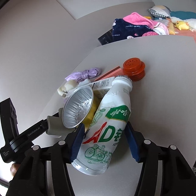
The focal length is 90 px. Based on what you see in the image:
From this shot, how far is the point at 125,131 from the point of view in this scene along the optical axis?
104 mm

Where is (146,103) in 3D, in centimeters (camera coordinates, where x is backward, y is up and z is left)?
(-12.6, -0.7, -7.3)

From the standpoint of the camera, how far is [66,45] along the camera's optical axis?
38.9cm

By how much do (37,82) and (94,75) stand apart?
0.283 meters

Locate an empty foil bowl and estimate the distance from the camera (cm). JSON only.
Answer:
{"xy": [78, 108], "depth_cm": 16.8}

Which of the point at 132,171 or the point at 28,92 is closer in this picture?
the point at 132,171

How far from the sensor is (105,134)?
0.295 feet

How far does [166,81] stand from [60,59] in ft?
1.407

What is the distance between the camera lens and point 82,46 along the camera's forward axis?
0.442m

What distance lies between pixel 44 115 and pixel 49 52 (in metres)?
0.280

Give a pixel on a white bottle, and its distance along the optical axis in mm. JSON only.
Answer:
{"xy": [106, 128], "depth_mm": 92}

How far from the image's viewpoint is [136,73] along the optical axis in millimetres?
143

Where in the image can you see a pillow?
(159, 10)

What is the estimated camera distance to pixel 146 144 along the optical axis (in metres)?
0.066

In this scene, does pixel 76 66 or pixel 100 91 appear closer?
pixel 100 91

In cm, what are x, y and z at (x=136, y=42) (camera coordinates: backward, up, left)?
(-26.2, 19.9, -13.1)

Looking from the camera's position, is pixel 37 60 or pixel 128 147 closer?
pixel 128 147

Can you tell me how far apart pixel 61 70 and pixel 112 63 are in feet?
0.883

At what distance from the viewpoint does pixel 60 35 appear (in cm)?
35.3

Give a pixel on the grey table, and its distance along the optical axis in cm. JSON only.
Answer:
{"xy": [165, 90], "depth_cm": 11.6}

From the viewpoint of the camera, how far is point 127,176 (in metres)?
0.079
